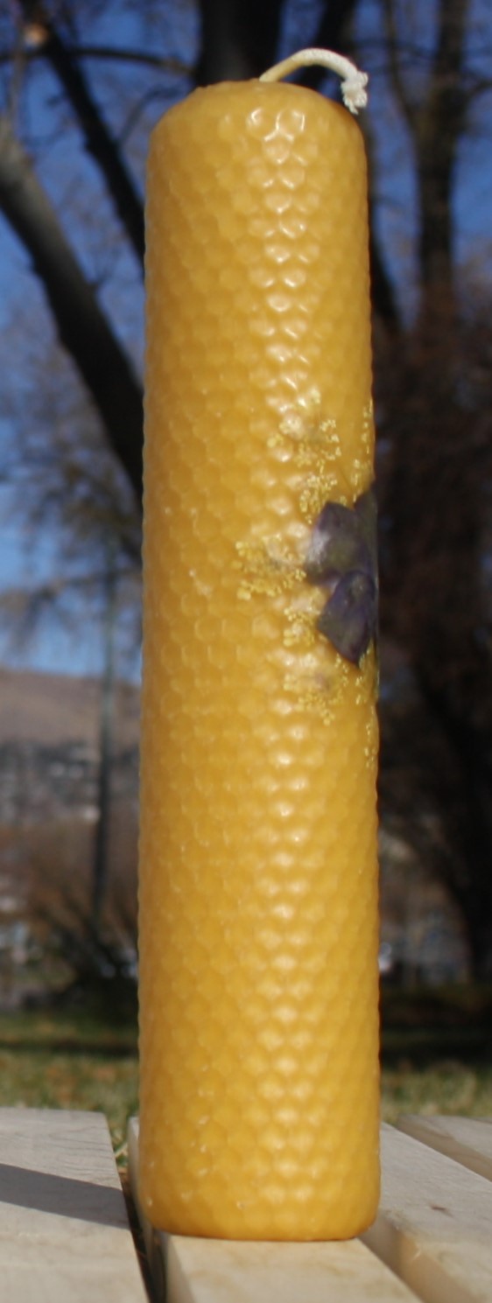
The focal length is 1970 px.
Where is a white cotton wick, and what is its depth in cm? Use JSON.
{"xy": [333, 66], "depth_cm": 35.1}
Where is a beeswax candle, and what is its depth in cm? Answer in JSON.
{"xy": [257, 676], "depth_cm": 33.0}
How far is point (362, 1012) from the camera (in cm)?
33.4
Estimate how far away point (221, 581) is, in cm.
33.3
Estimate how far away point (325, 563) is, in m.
0.337
